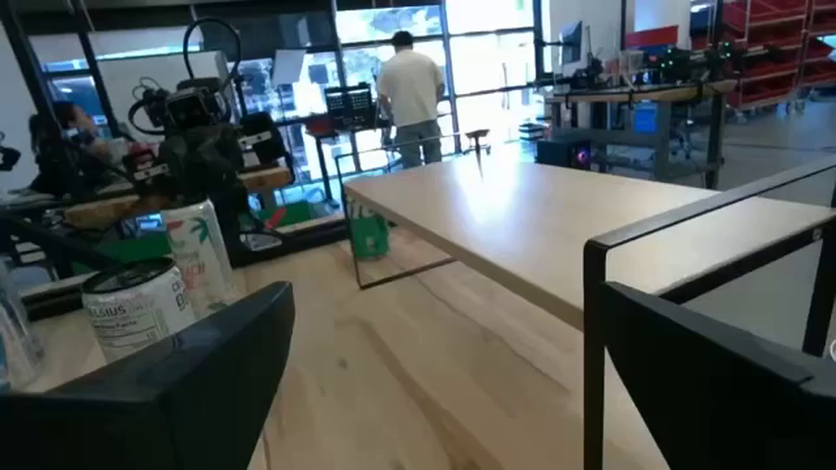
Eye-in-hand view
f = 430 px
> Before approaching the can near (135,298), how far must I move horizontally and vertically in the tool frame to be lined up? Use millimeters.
left 184 mm, down 73 mm
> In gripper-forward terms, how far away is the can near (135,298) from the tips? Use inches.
approximately 5.2 in
